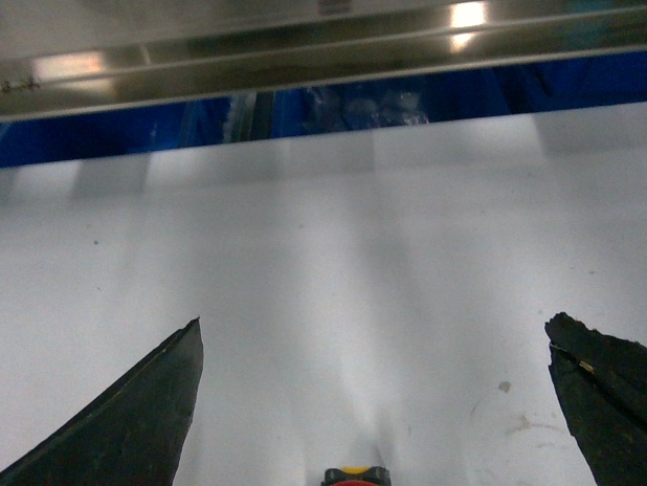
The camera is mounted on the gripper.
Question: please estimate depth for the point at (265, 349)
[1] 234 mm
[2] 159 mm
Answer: [1] 234 mm

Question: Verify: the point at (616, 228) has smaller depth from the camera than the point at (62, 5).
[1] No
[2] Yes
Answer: [1] No

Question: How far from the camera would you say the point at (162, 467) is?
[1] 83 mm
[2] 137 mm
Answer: [1] 83 mm

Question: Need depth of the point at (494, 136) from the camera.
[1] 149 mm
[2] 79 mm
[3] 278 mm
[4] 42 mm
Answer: [3] 278 mm

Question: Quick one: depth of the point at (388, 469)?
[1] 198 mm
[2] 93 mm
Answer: [1] 198 mm

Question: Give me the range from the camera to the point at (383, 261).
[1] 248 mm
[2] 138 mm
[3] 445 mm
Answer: [1] 248 mm

